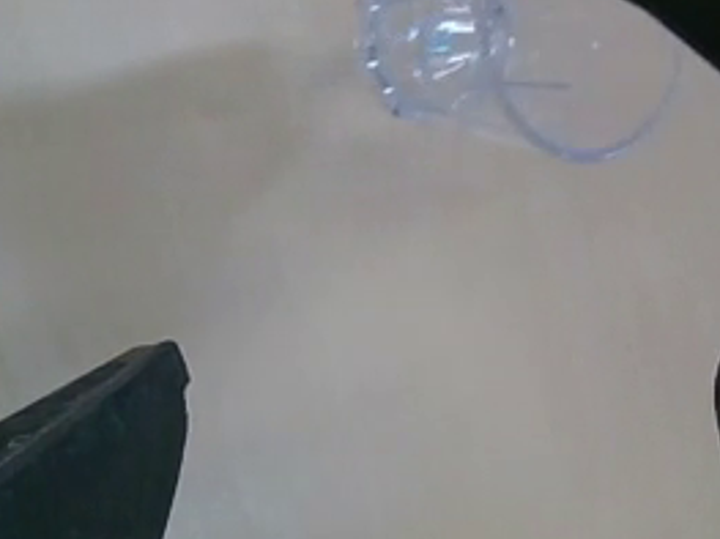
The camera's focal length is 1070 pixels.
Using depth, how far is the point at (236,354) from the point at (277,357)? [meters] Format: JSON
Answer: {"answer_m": 0.014}
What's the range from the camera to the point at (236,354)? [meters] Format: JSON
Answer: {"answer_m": 0.317}
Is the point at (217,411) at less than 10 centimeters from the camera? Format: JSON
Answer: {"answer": false}
